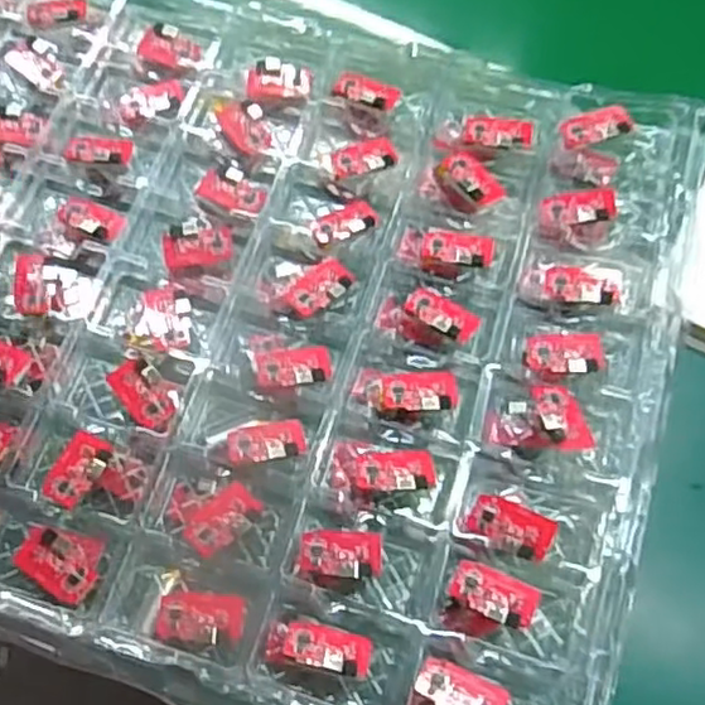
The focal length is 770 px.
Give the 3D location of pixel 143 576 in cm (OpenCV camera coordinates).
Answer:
(-9.4, 10.1, 32.4)

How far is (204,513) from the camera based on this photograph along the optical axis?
34.0cm

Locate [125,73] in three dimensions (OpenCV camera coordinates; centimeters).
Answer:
(-13.9, -16.2, 47.8)

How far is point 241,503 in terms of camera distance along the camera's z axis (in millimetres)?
342

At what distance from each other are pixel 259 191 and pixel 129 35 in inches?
5.84

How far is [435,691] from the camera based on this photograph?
0.307 meters

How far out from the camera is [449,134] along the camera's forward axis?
0.478 m

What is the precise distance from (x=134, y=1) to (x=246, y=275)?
0.693ft

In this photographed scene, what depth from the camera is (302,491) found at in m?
0.345

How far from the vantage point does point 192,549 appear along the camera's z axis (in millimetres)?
334

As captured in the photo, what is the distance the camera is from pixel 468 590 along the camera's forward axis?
1.093 feet

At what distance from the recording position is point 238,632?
0.312 metres

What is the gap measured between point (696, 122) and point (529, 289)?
13.4 cm

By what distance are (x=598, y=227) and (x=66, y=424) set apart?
12.18 inches

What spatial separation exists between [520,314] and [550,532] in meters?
0.121

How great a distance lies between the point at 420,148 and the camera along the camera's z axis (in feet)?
1.553

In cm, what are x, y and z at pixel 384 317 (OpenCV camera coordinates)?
(1.3, -1.5, 42.2)
